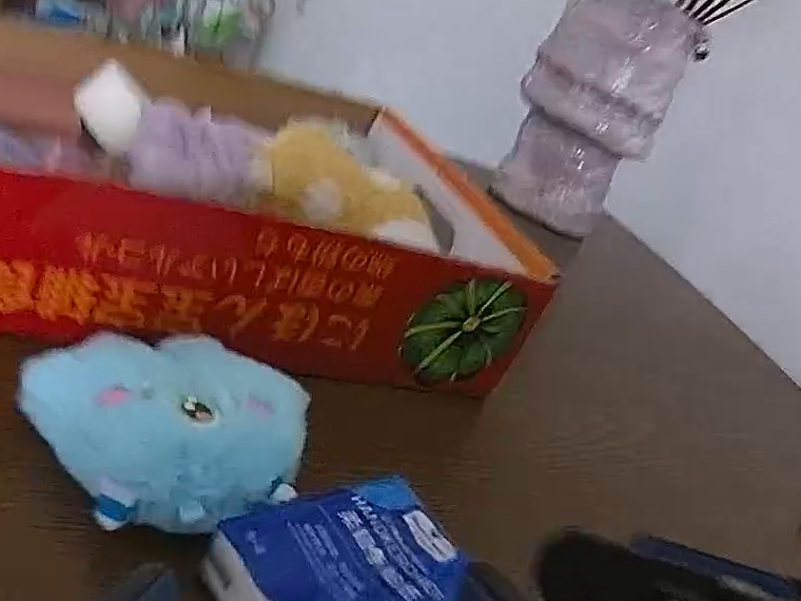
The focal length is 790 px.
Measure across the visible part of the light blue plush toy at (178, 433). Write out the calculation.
Actual span ~ 8.3 cm
Edge pixels: (36, 429), (303, 438)
Apparent span = sqrt((303 - 36)**2 + (438 - 429)**2) = 267 px
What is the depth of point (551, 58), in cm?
65.4
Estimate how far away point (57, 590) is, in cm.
20.4
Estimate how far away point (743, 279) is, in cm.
73.7
